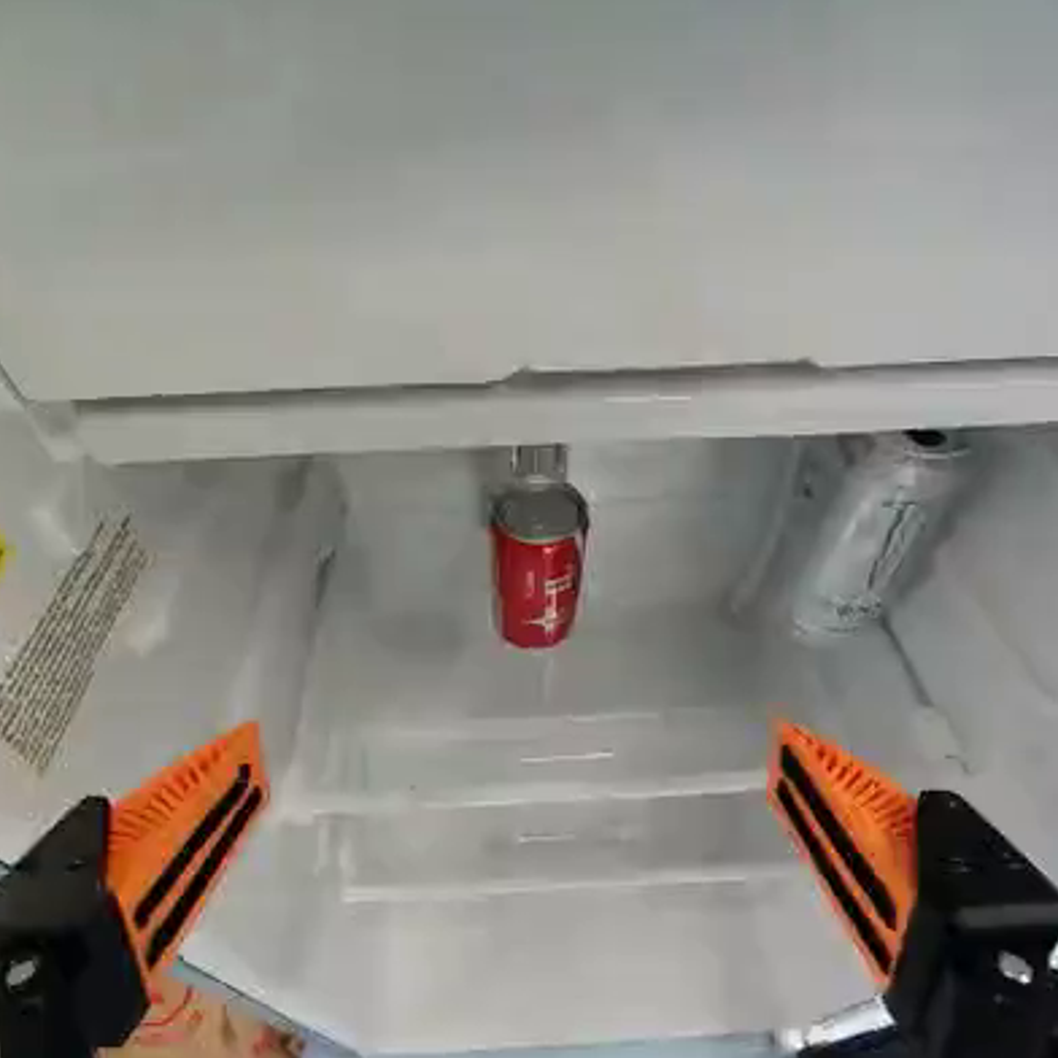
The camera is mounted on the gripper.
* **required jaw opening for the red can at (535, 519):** 4.9 centimeters
